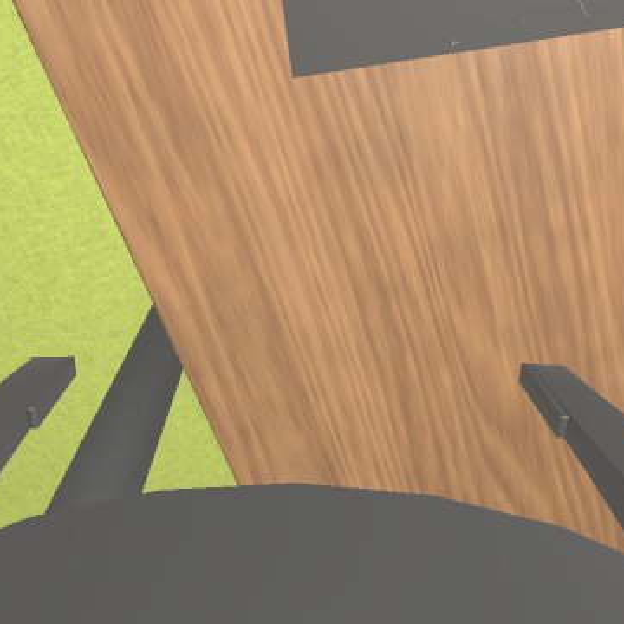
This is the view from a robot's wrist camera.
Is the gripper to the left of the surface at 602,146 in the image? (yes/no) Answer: yes
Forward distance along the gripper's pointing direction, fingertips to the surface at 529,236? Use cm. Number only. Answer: 26.9
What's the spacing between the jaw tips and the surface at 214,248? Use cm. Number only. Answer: 27.8
